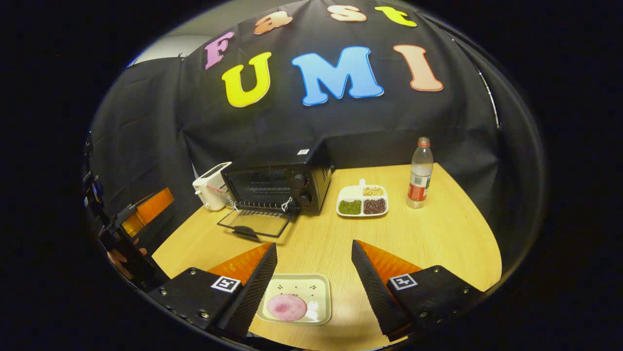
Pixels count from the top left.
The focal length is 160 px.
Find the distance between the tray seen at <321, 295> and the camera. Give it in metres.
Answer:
about 0.218 m
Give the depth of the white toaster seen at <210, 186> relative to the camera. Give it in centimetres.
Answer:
about 54.0 cm
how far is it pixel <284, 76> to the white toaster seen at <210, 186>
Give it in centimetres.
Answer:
about 61.6 cm
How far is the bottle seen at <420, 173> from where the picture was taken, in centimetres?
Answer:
about 32.1 cm
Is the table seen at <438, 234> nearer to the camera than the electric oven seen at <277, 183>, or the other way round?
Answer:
the table
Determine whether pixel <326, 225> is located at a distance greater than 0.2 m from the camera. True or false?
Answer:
true
